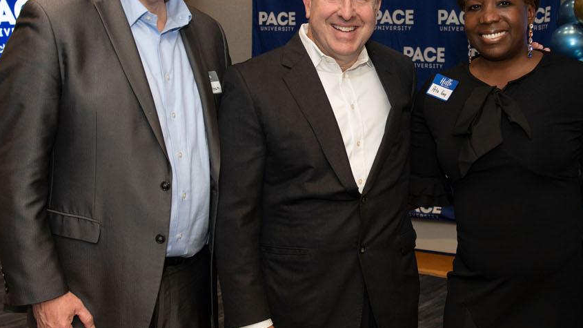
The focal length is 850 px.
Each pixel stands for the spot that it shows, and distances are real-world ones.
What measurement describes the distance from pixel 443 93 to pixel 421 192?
0.86 feet

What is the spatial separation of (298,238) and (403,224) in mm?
279

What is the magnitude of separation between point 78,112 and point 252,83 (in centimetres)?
39

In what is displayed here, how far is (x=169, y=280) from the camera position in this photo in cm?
207

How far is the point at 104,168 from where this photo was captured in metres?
1.96

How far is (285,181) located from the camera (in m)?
1.99

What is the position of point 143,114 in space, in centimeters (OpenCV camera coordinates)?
(-34, -11, 197)

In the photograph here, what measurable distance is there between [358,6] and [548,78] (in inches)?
19.7

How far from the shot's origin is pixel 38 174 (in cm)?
192

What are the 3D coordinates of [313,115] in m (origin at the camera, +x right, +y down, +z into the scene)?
(0.05, -0.11, 1.98)

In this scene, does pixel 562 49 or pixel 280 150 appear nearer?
pixel 280 150

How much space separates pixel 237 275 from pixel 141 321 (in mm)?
246

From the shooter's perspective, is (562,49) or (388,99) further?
(562,49)

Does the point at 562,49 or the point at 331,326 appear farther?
the point at 562,49

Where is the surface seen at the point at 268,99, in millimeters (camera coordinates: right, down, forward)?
(-53, -148, 1972)

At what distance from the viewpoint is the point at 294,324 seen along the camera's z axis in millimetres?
1997

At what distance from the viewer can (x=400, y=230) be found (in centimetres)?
207

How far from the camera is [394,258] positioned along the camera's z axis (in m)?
2.04

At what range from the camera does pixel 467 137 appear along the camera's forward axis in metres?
2.05

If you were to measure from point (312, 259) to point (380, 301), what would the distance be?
0.20 metres

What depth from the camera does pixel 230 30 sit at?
278 inches
